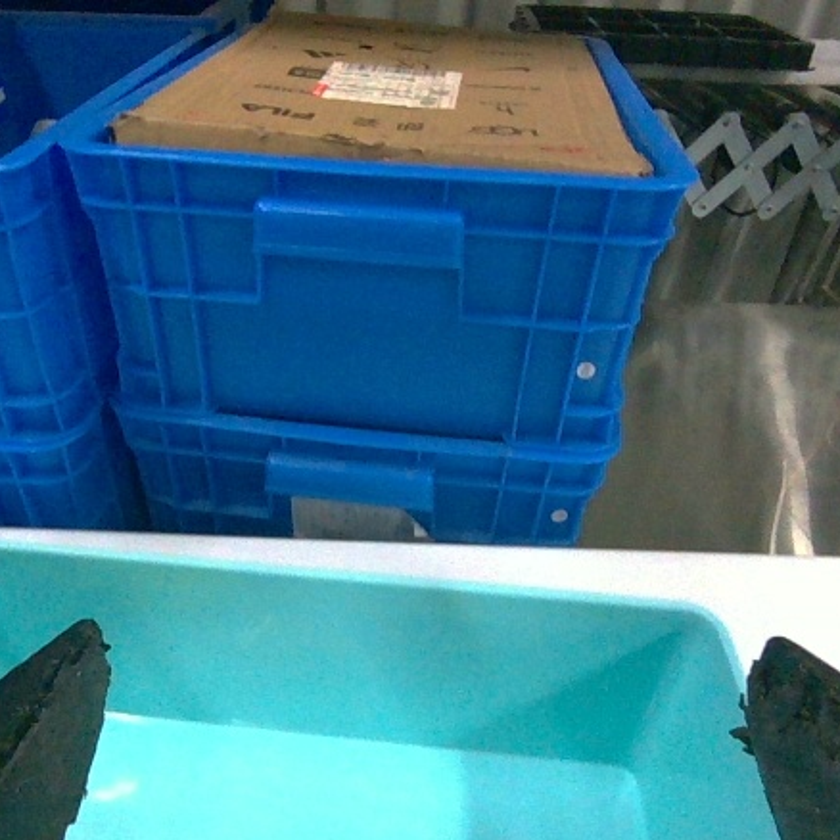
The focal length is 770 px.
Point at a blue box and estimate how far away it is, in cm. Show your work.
Pixel: (457, 302)
Opposite edges: (106, 266), (667, 239)
Span in the image = sqrt((667 - 106)^2 + (266 - 239)^2) = 562 px
True span: about 29.3 cm
Depth = focal length * true span / span in the image = 770 * 29.3 / 562 = 40.1 cm
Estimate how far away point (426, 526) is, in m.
0.503
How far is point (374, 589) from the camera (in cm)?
29.8
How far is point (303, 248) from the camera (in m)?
0.384
